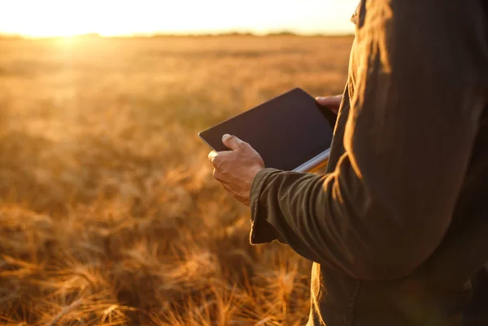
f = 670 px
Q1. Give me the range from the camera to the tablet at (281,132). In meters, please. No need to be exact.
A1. 1.08 m

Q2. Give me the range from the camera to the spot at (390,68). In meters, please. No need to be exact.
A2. 0.70 m

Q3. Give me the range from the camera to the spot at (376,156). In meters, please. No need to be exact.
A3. 0.70 m

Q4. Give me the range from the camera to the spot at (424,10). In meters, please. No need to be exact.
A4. 0.69 m

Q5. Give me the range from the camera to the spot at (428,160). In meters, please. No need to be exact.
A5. 0.69 m

